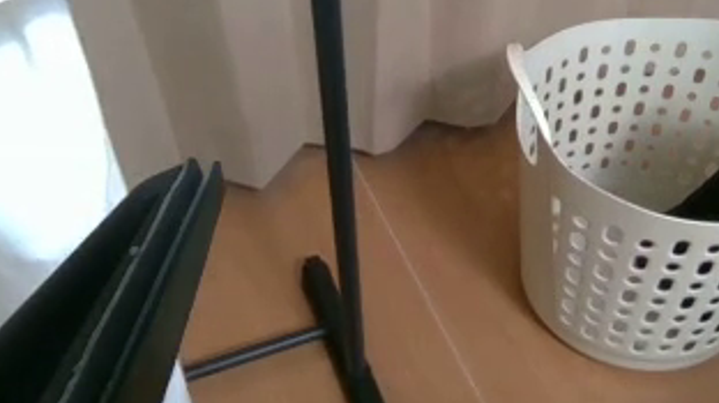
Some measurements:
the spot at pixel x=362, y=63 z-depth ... 1.111 m
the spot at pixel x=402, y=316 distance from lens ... 1.045 m
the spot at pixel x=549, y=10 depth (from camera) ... 1.174 m
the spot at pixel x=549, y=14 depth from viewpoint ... 1.182 m
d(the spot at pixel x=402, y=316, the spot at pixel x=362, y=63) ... 0.370 m
